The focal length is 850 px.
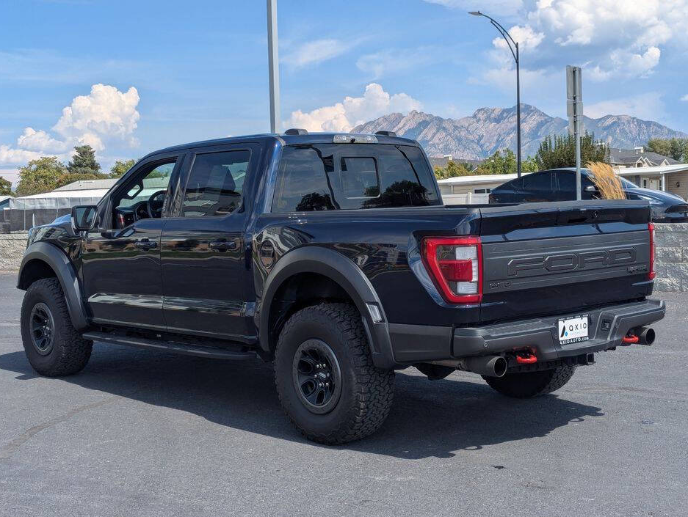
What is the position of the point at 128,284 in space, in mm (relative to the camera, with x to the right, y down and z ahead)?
(-1670, 205, 6626)

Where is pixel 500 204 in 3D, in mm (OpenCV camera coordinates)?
(963, -335, 5245)

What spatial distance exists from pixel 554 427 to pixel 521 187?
14.3 meters

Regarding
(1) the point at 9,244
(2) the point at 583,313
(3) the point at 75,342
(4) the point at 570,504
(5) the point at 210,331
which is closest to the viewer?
(4) the point at 570,504

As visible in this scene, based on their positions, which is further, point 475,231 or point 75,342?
point 75,342

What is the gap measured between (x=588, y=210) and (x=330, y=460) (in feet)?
6.94

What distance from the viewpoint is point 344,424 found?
5023 mm

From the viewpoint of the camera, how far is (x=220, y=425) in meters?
5.75

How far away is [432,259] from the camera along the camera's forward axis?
4583 mm

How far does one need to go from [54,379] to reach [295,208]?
3028 millimetres

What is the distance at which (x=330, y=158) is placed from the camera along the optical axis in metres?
6.15

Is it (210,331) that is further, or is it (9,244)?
(9,244)

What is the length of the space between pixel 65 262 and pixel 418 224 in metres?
3.77

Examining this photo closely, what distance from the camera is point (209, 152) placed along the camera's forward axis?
6.28m

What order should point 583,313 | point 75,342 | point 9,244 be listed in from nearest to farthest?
point 583,313
point 75,342
point 9,244

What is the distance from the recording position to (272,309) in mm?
5592

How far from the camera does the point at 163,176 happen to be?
22.3 feet

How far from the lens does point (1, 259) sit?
19.9 m

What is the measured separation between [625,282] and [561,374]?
102cm

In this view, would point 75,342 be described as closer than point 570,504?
No

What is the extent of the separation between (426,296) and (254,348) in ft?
5.35

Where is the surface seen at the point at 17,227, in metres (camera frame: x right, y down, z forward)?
(-8.30, -0.79, 21.75)

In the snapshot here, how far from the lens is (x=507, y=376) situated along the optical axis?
20.8ft
